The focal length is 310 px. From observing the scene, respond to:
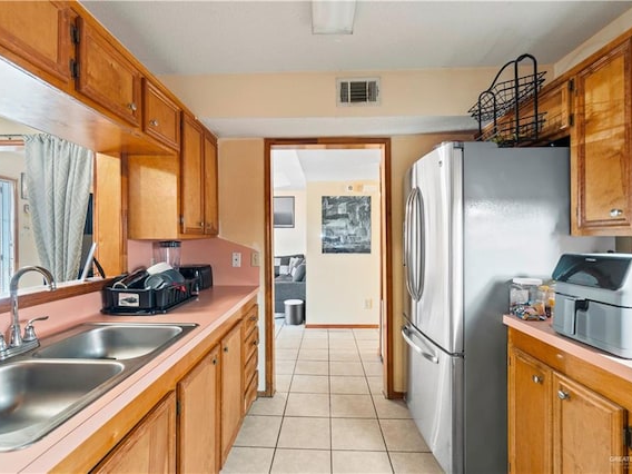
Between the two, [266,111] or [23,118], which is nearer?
[23,118]

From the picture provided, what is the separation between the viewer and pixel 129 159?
1.90 meters

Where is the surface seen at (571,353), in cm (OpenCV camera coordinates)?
(92, 42, 113)

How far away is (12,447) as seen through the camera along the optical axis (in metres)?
0.62

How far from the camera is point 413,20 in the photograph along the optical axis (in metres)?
1.65

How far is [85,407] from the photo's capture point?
0.77m

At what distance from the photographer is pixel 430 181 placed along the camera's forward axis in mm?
1837

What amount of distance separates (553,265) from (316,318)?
132 inches

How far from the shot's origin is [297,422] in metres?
2.23

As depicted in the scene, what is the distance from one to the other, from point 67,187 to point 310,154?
7.05 ft

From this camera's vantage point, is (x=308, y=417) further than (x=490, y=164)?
Yes

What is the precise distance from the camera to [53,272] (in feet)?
5.05

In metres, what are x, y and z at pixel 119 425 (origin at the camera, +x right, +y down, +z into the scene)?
(-0.53, 0.51, 0.86)

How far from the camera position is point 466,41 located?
184 cm

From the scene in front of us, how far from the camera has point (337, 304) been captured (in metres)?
4.58

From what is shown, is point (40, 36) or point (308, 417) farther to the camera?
point (308, 417)

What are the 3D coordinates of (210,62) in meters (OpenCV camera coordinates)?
(-0.69, -1.14, 2.07)

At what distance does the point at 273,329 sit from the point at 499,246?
1.82 metres

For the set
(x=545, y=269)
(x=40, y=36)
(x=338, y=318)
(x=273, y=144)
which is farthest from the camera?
(x=338, y=318)

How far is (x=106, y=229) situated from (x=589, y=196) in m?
2.50

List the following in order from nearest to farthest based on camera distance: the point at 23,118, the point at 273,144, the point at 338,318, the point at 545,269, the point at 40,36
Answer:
the point at 40,36 → the point at 23,118 → the point at 545,269 → the point at 273,144 → the point at 338,318

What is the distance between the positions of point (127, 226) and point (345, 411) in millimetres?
1978

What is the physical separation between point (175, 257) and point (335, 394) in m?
1.70
